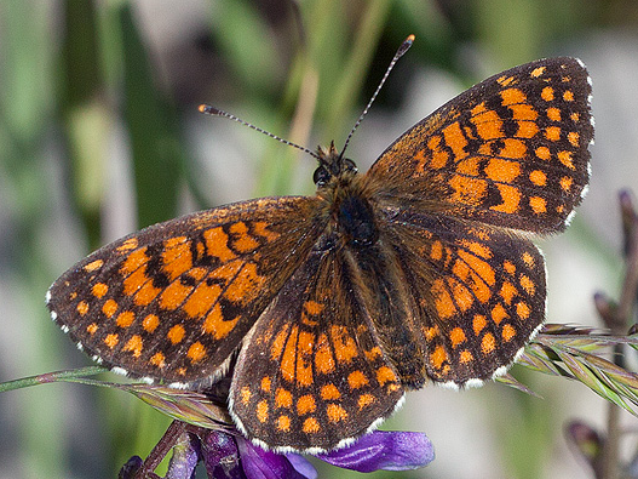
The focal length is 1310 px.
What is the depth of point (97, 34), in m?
0.114
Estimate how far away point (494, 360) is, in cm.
8.9
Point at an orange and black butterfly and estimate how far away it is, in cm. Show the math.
Location: (352, 267)
Edges: (115, 369), (585, 170)
Size in the image = sqrt((585 - 115)^2 + (369 - 170)^2) = 510 px
Actual size: about 3.7 cm
Distance = focal length * actual size / size in the image = 1310 * 3.7 / 510 = 9.5 cm
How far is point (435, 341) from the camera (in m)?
0.093
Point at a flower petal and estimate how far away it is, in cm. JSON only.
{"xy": [384, 452], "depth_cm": 8.5}
